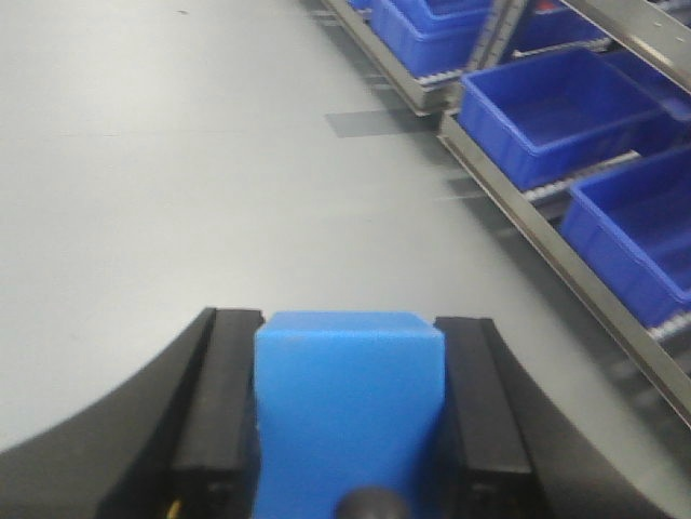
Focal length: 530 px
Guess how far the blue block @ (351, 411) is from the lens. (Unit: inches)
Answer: The distance between the lens and the blue block @ (351, 411) is 4in.
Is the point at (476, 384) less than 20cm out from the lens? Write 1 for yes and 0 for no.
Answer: 1
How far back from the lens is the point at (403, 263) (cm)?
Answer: From the viewpoint of this photo, the point at (403, 263) is 155cm away.
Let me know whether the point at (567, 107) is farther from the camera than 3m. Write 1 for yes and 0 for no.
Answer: 0
